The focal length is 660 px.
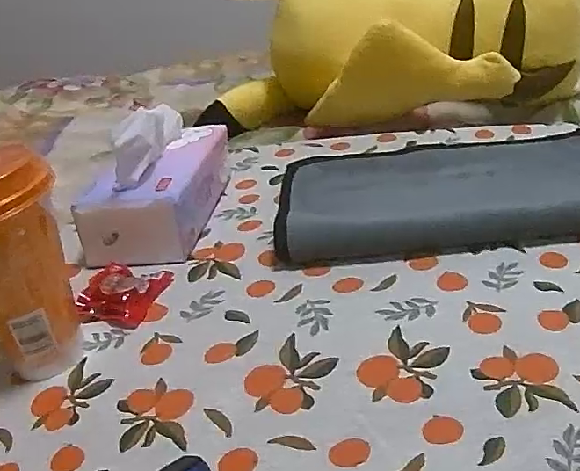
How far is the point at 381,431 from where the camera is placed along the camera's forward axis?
1.052 ft

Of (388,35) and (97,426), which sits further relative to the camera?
(388,35)

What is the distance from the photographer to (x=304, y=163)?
0.616 metres

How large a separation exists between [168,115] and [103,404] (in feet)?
0.949

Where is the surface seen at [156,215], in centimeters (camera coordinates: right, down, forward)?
(-10.2, -1.6, 49.1)

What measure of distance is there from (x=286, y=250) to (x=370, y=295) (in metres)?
0.074

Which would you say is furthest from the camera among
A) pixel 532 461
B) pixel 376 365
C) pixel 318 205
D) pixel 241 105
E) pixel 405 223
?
pixel 241 105

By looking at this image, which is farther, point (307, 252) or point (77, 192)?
point (77, 192)

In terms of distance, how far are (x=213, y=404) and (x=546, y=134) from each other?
0.461 metres

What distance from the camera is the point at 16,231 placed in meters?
0.357

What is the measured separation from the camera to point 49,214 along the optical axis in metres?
0.384

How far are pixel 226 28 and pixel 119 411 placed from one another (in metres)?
1.614

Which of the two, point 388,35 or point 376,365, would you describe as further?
point 388,35

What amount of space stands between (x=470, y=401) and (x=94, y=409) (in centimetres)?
21.9

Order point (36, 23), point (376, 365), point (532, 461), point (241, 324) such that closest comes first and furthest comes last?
point (532, 461) < point (376, 365) < point (241, 324) < point (36, 23)

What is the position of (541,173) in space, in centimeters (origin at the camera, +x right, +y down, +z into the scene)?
(21.3, -5.6, 53.2)

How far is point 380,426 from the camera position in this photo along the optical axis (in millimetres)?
324

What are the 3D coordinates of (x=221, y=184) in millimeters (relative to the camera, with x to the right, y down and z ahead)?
(-64, -47, 600)

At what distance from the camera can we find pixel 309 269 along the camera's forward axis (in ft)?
1.543

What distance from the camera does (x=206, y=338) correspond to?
41.4cm

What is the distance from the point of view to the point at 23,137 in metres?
0.856

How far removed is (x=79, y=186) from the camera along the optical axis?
2.402 feet

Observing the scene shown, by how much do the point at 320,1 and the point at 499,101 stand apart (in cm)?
23.9
